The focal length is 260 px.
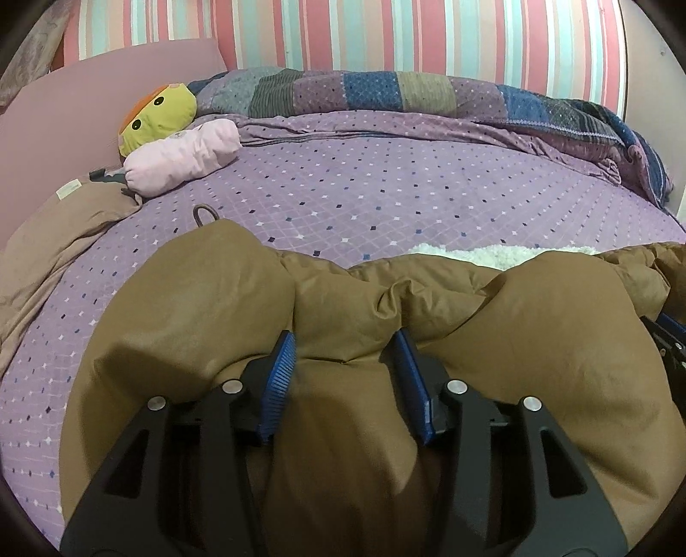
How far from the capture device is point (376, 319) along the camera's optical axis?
0.368ft

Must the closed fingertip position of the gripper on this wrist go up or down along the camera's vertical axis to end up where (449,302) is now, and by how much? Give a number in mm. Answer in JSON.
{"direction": "up", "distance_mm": 23}

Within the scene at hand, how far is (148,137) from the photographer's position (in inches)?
22.44

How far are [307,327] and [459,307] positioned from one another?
0.221 ft

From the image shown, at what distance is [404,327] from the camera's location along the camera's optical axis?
0.366ft

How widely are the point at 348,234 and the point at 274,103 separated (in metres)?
0.66

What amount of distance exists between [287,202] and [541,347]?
0.35m

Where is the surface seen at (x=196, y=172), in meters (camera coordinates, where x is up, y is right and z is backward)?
(0.220, -0.316, -0.484)

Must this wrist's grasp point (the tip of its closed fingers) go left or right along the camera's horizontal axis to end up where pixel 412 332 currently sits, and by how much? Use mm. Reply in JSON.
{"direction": "right", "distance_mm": 30}

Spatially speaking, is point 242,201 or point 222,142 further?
point 222,142

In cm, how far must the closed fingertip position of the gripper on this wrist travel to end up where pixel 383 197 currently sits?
27.6

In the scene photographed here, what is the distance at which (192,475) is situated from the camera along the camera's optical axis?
4.6cm

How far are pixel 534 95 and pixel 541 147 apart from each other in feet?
0.60

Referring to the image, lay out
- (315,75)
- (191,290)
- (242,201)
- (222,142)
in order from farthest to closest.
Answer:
(315,75) → (222,142) → (242,201) → (191,290)

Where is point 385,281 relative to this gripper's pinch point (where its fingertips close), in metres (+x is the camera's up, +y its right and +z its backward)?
(0.031, 0.022, -0.009)

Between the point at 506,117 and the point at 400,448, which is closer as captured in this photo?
the point at 400,448

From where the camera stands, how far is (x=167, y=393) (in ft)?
0.23

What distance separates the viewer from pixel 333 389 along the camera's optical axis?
9.1 centimetres

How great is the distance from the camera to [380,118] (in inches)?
24.51

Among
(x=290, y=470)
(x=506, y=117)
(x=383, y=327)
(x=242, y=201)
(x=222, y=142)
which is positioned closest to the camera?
(x=290, y=470)

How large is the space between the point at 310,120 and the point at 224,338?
723mm

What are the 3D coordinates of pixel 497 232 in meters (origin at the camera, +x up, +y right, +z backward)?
(0.052, 0.190, -0.286)

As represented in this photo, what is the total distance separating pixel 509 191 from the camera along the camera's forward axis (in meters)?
0.38

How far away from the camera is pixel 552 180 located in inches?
17.53

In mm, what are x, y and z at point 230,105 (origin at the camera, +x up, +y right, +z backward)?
(549, -366, -681)

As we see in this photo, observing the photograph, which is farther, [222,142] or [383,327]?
[222,142]

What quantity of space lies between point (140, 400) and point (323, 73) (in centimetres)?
94.2
